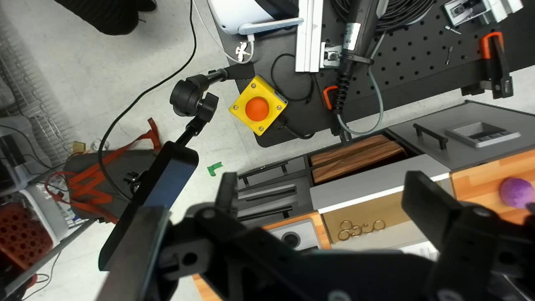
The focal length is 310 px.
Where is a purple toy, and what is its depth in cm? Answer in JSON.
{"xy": [517, 192], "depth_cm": 71.0}
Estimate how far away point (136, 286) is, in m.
0.081
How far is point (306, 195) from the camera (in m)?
0.989
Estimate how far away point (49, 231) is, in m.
1.390
